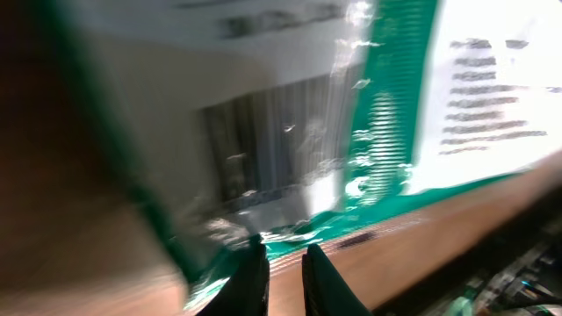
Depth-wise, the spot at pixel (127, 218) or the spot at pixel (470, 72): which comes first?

Looking at the spot at pixel (127, 218) and the spot at pixel (470, 72), the camera sits closer to the spot at pixel (127, 218).

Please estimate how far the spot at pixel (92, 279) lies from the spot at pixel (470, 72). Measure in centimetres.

The Euclidean distance from the spot at pixel (92, 279) to the spot at pixel (470, 72) measures 13.8 cm.

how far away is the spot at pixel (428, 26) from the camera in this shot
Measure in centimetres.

The range from the camera to the spot at pixel (428, 26) is 8.3 cm.

